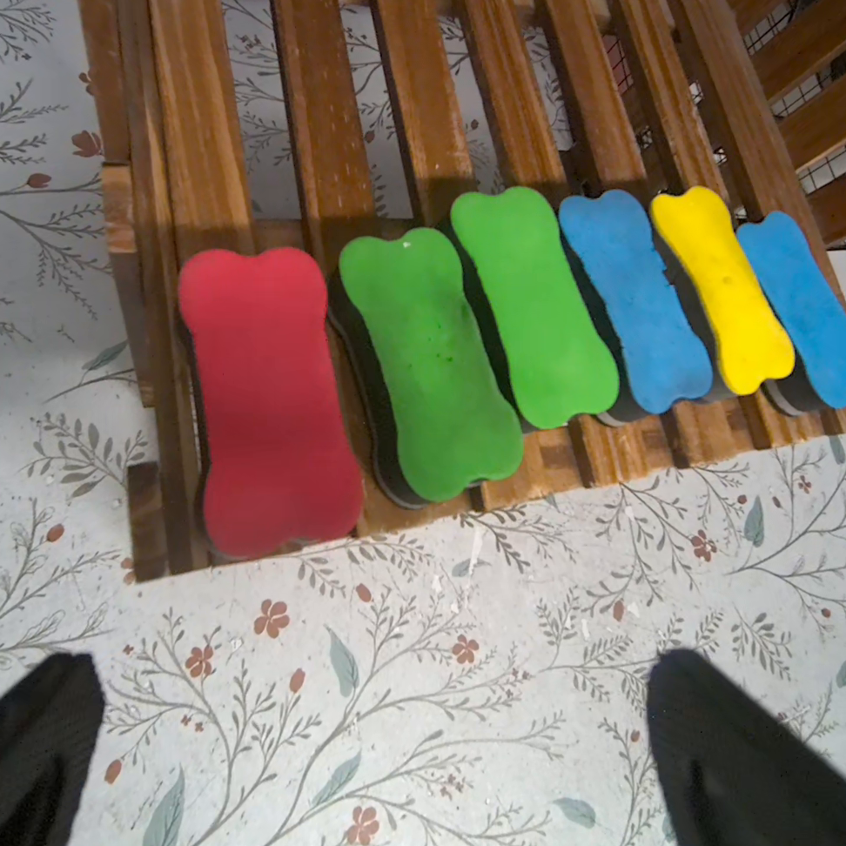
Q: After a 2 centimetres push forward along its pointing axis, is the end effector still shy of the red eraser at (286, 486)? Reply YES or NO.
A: YES
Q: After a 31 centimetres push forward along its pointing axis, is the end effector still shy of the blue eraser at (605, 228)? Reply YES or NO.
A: NO
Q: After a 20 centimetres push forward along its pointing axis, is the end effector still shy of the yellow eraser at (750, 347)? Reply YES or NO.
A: NO
